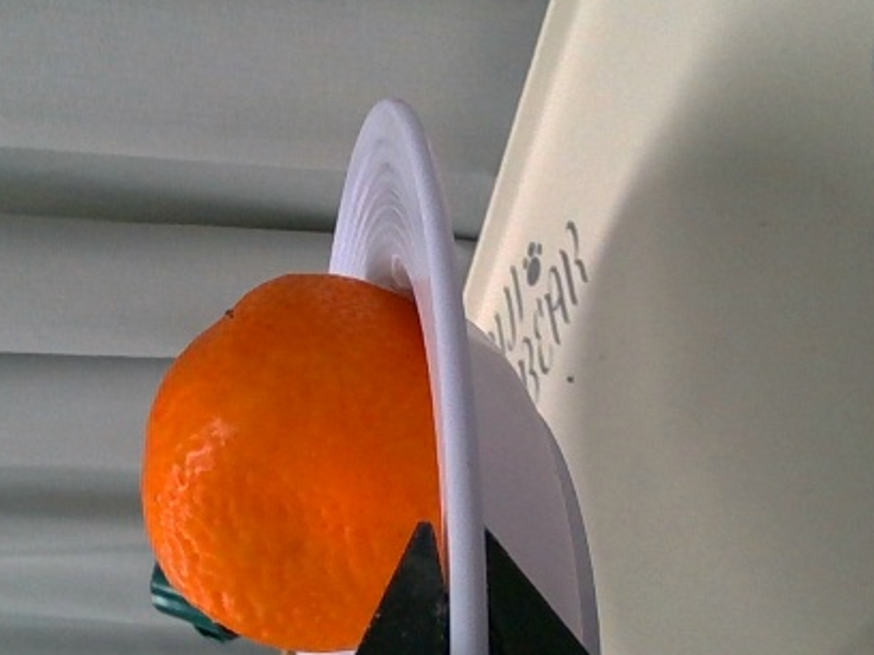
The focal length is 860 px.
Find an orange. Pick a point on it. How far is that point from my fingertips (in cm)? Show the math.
Where the fingertips would meet: pixel (423, 546), depth: about 10.0 cm
Orange: pixel (292, 431), depth: about 13.4 cm
Ahead = object depth - fingertip depth = 13.4 - 10.0 = 3.4 cm
Right of the fingertips: about -1.8 cm
Down from the fingertips: about -1.1 cm
Straight-line distance = sqrt(ahead^2 + right^2 + down^2) = sqrt(3.4^2 + (-1.8)^2 + (-1.1)^2) = 4.0 cm
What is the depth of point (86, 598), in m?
0.63
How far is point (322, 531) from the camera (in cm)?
13.2
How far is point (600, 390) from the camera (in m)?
0.31
